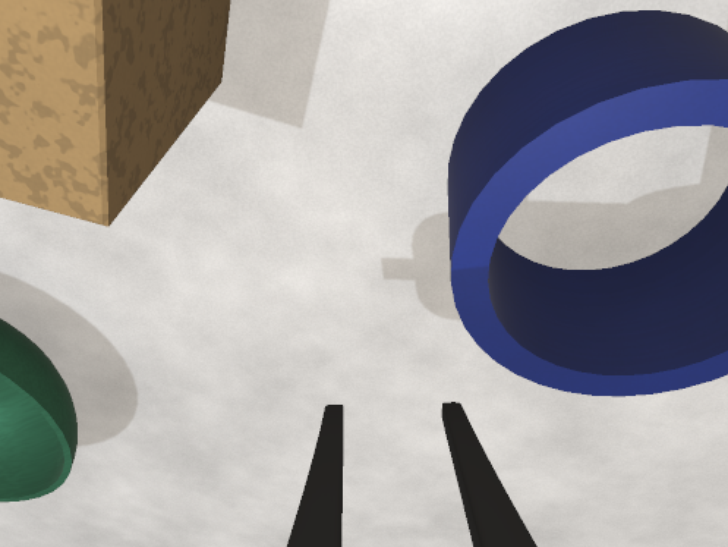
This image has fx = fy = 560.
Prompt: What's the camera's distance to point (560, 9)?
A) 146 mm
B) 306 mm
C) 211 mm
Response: A) 146 mm

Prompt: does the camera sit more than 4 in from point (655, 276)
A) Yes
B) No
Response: A) Yes

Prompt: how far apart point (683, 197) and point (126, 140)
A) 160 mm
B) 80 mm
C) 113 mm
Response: A) 160 mm

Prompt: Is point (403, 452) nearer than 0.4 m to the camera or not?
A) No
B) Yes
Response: B) Yes

